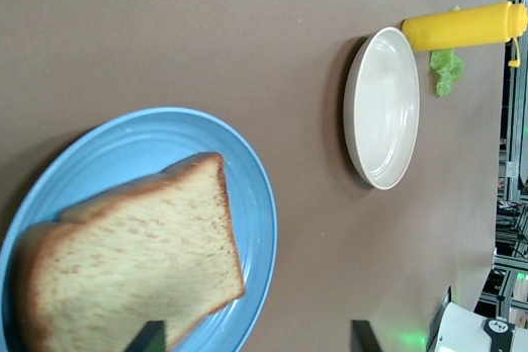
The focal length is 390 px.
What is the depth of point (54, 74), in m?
0.203
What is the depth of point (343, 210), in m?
0.476
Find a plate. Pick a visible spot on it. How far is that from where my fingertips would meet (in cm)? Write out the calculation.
Where the fingertips would meet: pixel (258, 334), depth: about 16.4 cm
Plate: pixel (382, 86), depth: about 51.5 cm
Forward = object depth - fingertip depth = 51.5 - 16.4 = 35.1 cm
Right of the fingertips: about 14.1 cm
Down from the fingertips: about -19.4 cm
Total distance = sqrt(forward^2 + right^2 + down^2) = sqrt(35.1^2 + 14.1^2 + (-19.4)^2) = 42.5 cm
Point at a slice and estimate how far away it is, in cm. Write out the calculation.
Pixel: (144, 252)
Edges: (19, 320), (232, 231)
Apparent size = sqrt((232 - 19)^2 + (320 - 231)^2) = 231 px
True size: about 14.1 cm
Distance = focal length * true size / apparent size = 390 * 14.1 / 231 = 23.8 cm
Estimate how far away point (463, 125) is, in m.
0.921
